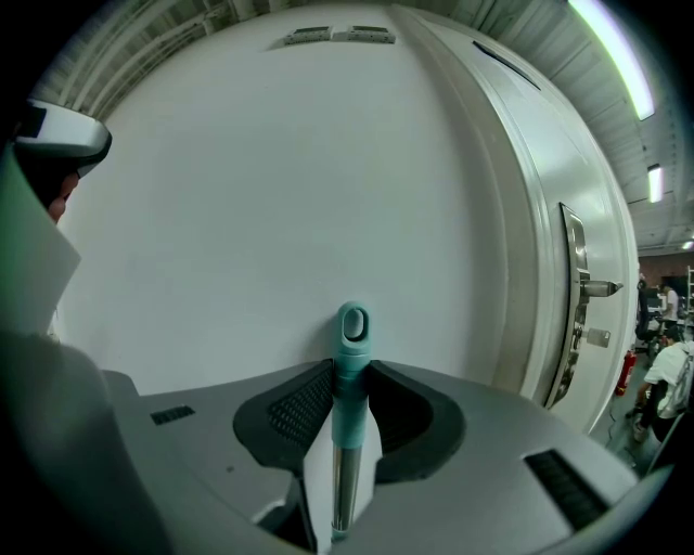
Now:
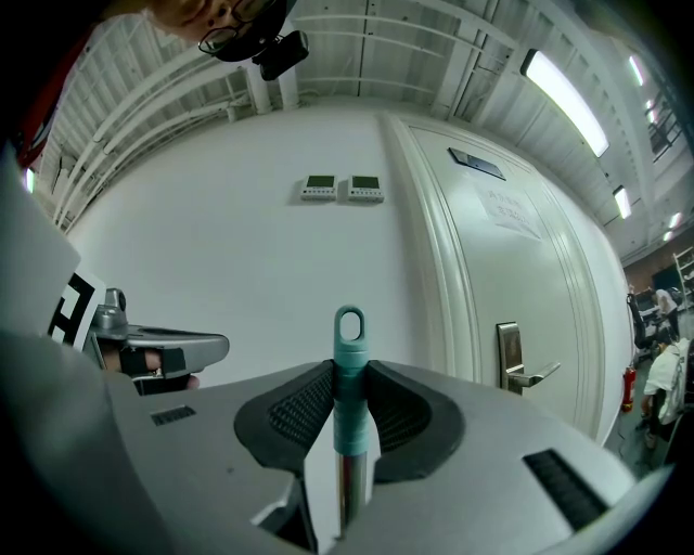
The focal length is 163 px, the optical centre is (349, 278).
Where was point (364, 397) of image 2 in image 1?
on the gripper
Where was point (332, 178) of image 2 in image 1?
[327, 27]
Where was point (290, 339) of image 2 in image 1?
[236, 156]
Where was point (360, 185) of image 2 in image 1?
[364, 30]
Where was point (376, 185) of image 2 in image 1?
[385, 32]
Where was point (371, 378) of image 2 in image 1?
on the gripper
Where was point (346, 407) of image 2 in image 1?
on the gripper
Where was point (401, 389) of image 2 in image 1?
on the gripper
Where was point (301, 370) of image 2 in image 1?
on the gripper
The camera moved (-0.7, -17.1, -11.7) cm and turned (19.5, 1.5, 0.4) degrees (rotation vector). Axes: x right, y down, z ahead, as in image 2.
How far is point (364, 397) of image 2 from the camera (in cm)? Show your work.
In image 1: it moves with the camera, so can't triangulate
Estimated depth ~ 9.8 cm
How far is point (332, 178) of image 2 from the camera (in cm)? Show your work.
In image 1: (327, 27)
Lens distortion: too large to triangulate
Estimated depth ~ 38.5 cm
